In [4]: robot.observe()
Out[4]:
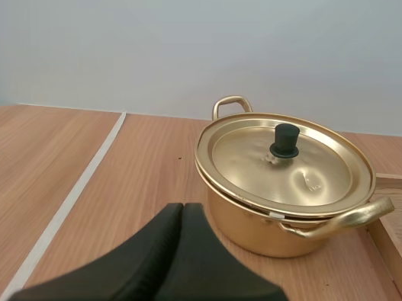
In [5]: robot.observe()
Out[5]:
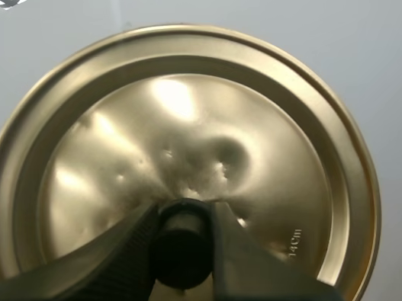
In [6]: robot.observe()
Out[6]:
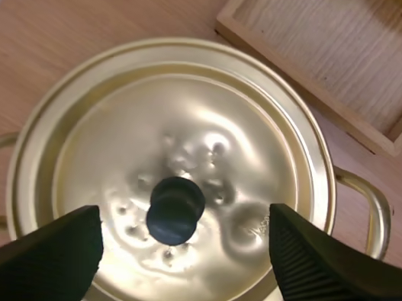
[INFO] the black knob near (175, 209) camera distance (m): 0.131
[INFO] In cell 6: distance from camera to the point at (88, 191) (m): 0.165
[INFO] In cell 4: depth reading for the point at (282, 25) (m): 0.402
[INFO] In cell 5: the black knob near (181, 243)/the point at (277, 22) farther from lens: point at (277, 22)
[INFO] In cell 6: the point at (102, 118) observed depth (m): 0.161
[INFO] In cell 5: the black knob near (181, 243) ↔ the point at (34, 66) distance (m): 0.369
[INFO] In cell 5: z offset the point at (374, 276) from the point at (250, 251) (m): 0.355
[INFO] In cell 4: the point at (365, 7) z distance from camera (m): 0.380
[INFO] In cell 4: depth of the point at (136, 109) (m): 0.496
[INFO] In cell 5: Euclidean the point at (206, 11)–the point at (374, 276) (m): 0.447
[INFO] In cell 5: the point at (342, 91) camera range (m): 0.365
